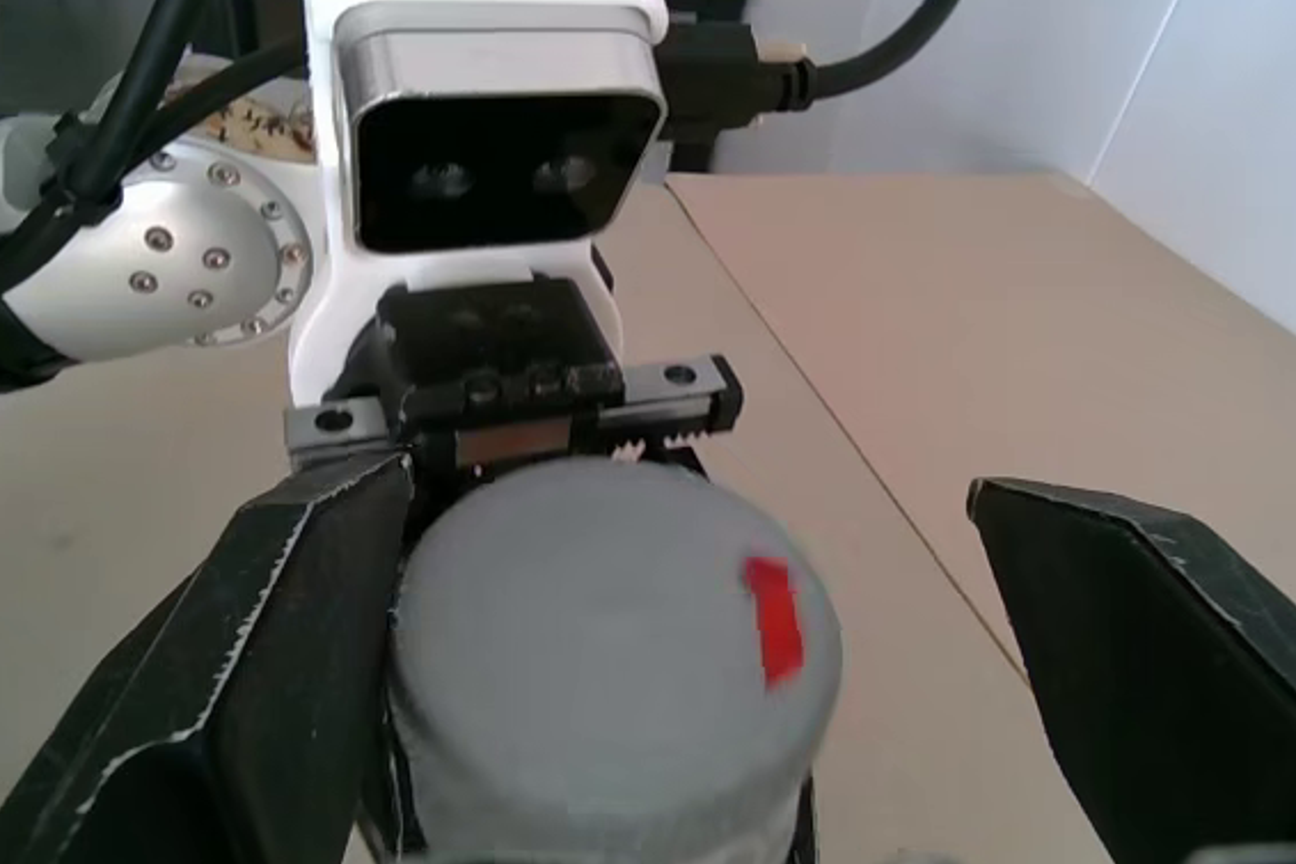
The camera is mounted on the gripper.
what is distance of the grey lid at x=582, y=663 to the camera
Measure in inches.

approximately 3.5 inches

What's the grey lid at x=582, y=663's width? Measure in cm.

approximately 4.5 centimetres

